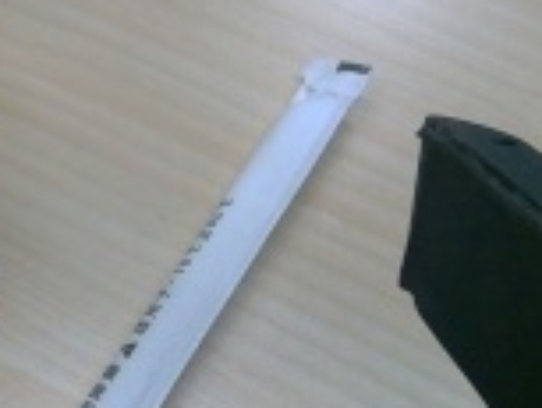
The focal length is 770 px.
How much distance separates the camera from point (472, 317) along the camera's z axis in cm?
9.3

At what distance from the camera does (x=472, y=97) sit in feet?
0.920

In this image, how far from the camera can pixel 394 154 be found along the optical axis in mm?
261

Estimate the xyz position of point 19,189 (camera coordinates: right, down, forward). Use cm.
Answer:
(-7.6, -0.4, 22.6)

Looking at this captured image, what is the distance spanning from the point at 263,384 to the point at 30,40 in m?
0.139

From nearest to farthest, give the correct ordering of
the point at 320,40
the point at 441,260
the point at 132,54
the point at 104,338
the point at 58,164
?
the point at 441,260 < the point at 104,338 < the point at 58,164 < the point at 132,54 < the point at 320,40

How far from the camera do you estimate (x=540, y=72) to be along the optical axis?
0.960ft

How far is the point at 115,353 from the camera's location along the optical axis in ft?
0.684

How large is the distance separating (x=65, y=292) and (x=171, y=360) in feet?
0.115

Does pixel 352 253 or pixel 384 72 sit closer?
pixel 352 253

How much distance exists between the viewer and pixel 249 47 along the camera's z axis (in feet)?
0.896

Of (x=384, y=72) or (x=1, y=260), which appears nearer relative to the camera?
(x=1, y=260)

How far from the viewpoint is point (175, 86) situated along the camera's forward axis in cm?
25.8

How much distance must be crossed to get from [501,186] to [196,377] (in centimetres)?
13.9

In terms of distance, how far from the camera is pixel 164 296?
0.716 ft

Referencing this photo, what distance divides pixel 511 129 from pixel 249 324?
118 mm

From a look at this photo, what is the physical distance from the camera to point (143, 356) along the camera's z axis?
208 mm

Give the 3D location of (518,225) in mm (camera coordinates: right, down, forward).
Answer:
(24, 2, 84)

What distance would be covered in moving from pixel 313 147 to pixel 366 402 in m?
0.080

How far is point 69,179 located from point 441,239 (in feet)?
0.516

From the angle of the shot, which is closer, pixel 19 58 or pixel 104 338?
pixel 104 338

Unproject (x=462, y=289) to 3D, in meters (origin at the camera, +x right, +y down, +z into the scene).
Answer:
(0.021, 0.009, 0.094)

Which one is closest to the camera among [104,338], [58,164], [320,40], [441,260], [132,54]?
[441,260]
